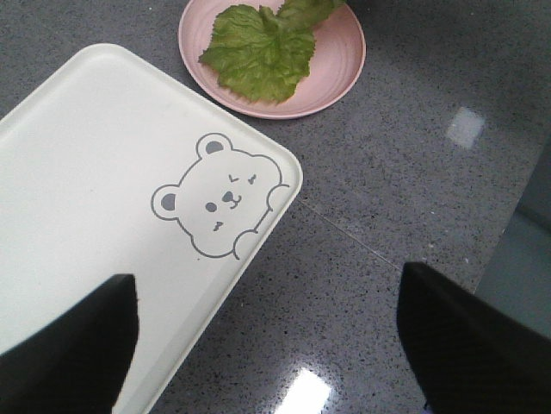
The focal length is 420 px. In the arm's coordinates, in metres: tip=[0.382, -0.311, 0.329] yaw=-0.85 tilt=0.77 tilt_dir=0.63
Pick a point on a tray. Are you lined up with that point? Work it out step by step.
Tray: at (129, 176)
Where the gripper would land, going straight down: (228, 339)
Error right in the image: about -0.099 m
Error up in the image: about 0.143 m
Image right, in the arm's axes = (cos(yaw), sin(yaw)) = (cos(-0.85), sin(-0.85)) = (0.660, -0.751)
Image up, in the arm's axes = (-sin(yaw), cos(yaw)) = (0.751, 0.660)
Move = error right * image right + error up * image up = -0.099 * (0.660, -0.751) + 0.143 * (0.751, 0.660) = (0.042, 0.169) m
Goal = tip + move = (0.382, -0.311) + (0.042, 0.169) = (0.424, -0.142) m
Distance to move = sqrt(0.042^2 + 0.169^2) = 0.174 m
Lined up (within 0.02 m)? 0.174 >= 0.02, so no
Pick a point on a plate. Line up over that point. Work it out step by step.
Plate: at (337, 60)
Where the gripper would land, going straight down: (228, 339)
Error right in the image: about 0.109 m
Error up in the image: about 0.292 m
Image right, in the arm's axes = (cos(yaw), sin(yaw)) = (cos(-0.85), sin(-0.85)) = (0.660, -0.751)
Image up, in the arm's axes = (-sin(yaw), cos(yaw)) = (0.751, 0.660)
Move = error right * image right + error up * image up = 0.109 * (0.660, -0.751) + 0.292 * (0.751, 0.660) = (0.291, 0.111) m
Goal = tip + move = (0.382, -0.311) + (0.291, 0.111) = (0.673, -0.200) m
Distance to move = sqrt(0.291^2 + 0.111^2) = 0.311 m
Already lined up (within 0.02 m)? 0.311 >= 0.02, so no
